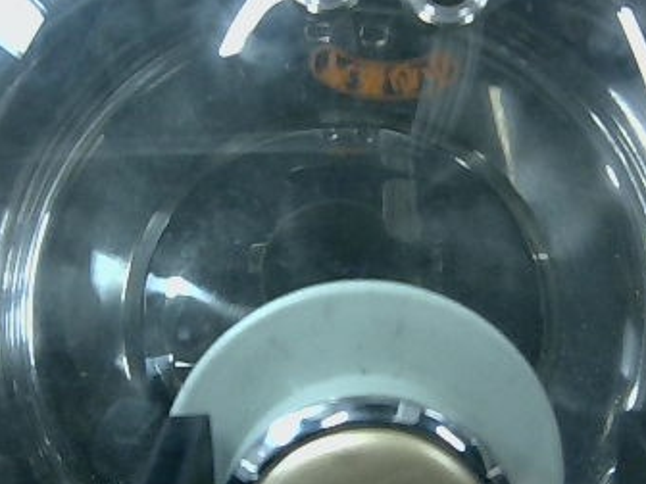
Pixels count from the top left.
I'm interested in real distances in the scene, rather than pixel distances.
the spot at pixel (418, 452) to the spot at pixel (375, 435) dist - 0.6 cm.
the spot at pixel (335, 340) z-depth - 14.1 cm.
the spot at pixel (425, 456) depth value - 12.4 cm.
the spot at pixel (400, 375) distance from lens - 13.7 cm.
